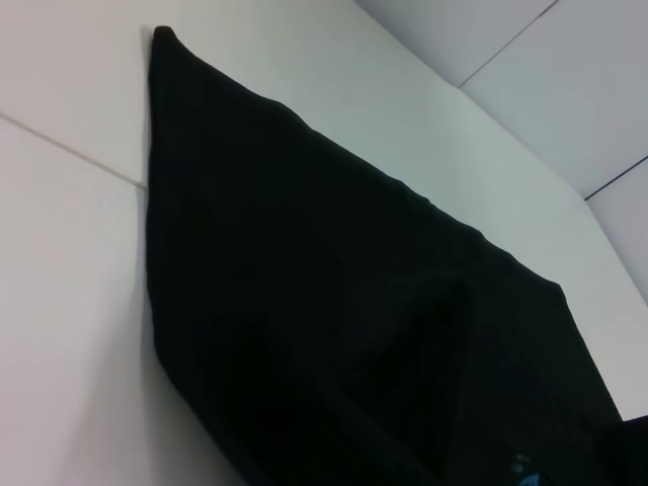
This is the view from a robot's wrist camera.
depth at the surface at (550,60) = 96.0cm
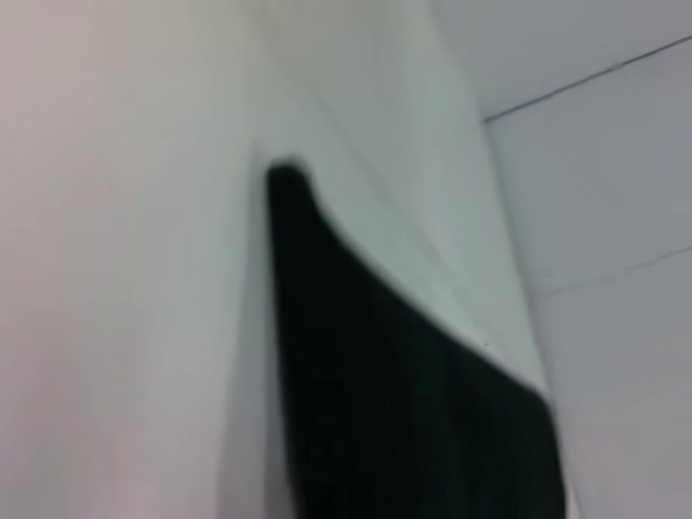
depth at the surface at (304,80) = 42.9cm
